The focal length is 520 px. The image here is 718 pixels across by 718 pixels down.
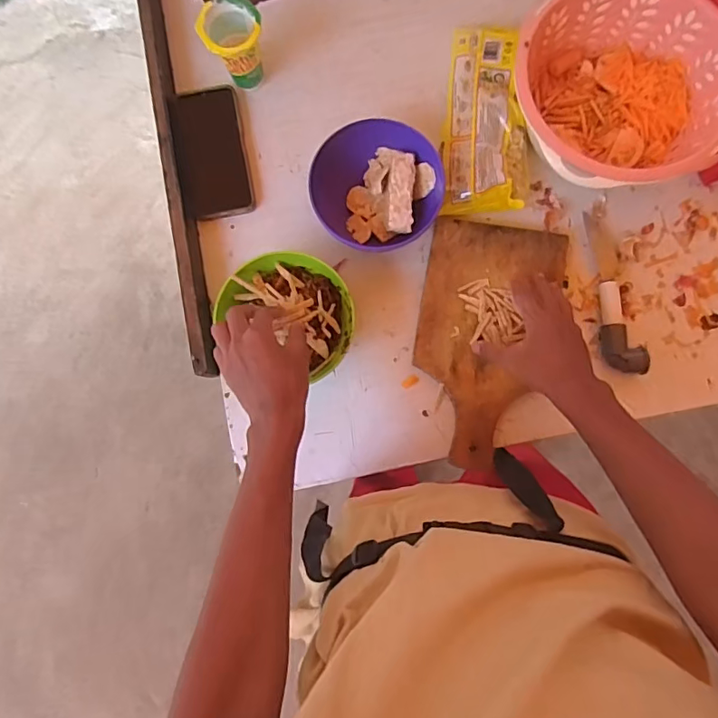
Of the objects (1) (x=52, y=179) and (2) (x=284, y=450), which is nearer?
(2) (x=284, y=450)

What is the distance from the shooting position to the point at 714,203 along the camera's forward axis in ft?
2.12

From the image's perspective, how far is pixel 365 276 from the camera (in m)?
0.64

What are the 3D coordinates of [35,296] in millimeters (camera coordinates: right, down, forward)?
(-919, -179, 1487)

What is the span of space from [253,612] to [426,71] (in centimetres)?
65.3

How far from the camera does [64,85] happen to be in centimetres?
154.3

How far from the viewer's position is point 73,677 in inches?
53.06

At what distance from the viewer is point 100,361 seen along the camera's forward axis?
1438 mm

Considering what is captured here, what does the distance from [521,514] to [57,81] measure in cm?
179.6

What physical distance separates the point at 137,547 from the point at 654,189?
138.7cm

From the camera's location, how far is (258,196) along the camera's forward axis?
66.2 cm

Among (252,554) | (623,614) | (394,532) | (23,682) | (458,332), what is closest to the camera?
(623,614)

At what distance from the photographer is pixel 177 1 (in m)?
0.69

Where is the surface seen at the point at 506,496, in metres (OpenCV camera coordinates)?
(0.133, 0.124, 0.468)

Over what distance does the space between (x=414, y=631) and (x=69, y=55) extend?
1.89 metres

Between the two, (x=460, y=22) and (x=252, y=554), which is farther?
(x=460, y=22)

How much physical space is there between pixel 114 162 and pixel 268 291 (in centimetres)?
116.1

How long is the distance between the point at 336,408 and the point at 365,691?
0.38 meters

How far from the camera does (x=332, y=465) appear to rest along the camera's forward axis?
24.82 inches

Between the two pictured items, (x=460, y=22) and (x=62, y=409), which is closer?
(x=460, y=22)

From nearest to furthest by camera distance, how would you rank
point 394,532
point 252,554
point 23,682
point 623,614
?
point 623,614 → point 252,554 → point 394,532 → point 23,682

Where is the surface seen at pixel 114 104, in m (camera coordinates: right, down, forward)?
(-0.711, -0.742, 1.512)

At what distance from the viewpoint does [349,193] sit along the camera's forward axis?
25.60 inches
